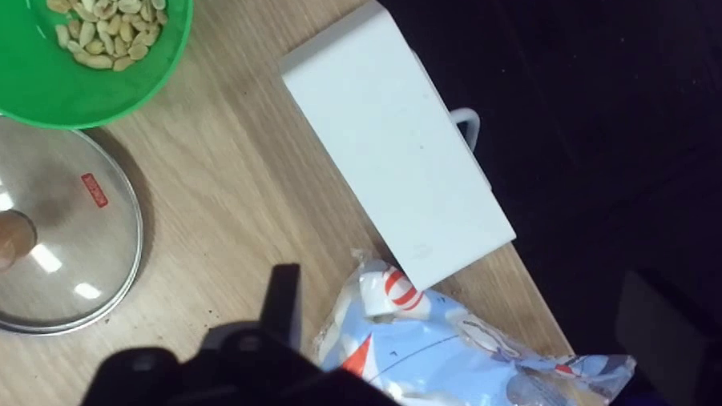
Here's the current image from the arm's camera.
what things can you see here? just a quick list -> green bowl of peanuts, glass lid, white box-like object, blue plastic bag
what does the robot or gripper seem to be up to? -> maybe reaching for the blue plastic bag
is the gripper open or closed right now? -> the gripper looks open, with its fingers spread apart.
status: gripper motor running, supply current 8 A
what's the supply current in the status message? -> the supply current is 8 A.
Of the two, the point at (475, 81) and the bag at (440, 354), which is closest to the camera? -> the bag at (440, 354)
